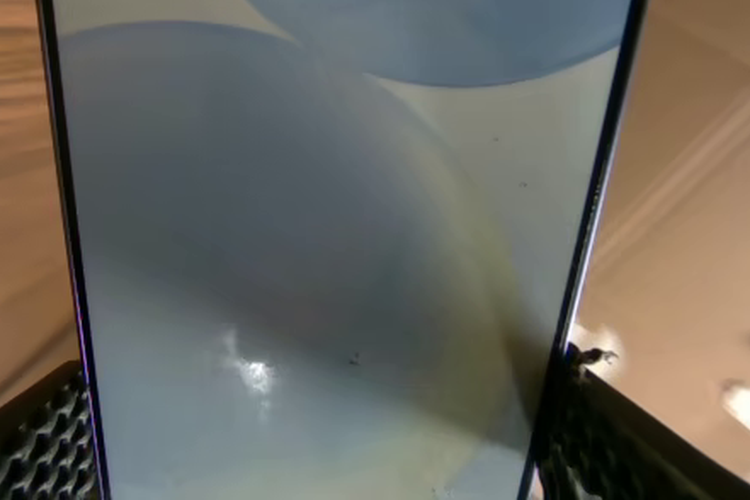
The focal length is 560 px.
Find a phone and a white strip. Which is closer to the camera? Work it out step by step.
Phone: pixel (337, 56), depth: about 7.0 cm
White strip: pixel (749, 407), depth: about 83.4 cm
Compare the depths: 7.0 < 83.4
Answer: phone
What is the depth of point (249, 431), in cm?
9.0
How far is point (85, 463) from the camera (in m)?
0.087
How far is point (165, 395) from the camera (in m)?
0.088
